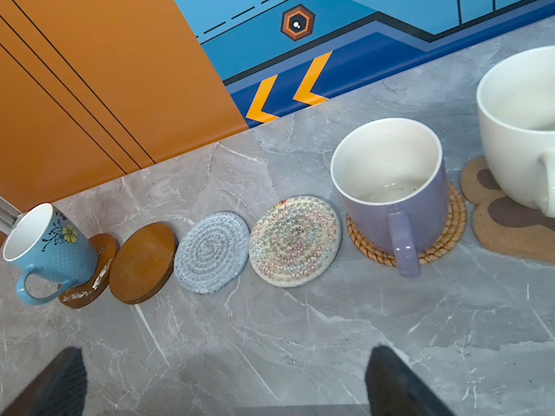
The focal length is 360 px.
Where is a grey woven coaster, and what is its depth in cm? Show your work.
Location: (211, 251)
Opposite edges: (178, 281), (247, 226)
Size in pixels = √((247 - 178)² + (281 - 226)²) = 88 px
True size ≈ 10.5 cm
Depth = focal length · true size / size in pixels = 360 · 10.5 / 88 = 43.0 cm
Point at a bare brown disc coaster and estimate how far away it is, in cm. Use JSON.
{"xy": [143, 262], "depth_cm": 48.0}
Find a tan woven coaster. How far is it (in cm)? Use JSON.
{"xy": [448, 233], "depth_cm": 31.8}
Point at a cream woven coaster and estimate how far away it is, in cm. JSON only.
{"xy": [294, 239], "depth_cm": 39.0}
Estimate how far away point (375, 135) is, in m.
0.324
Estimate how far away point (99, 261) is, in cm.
52.7
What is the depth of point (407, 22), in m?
0.466
